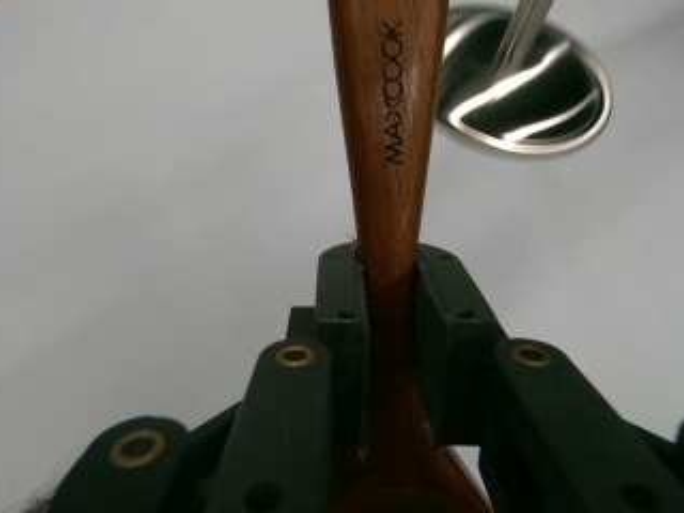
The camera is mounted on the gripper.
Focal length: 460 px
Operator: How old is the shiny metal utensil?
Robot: Can't tell from the photo.
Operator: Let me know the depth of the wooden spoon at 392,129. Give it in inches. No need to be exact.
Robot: about 3 inches
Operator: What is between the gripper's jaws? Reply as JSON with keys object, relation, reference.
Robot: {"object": "wooden utensil", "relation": "between", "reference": "gripper jaws"}
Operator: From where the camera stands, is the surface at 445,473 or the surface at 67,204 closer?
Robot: the surface at 445,473
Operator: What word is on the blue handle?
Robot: MAXCOOK, but the handle is brown.
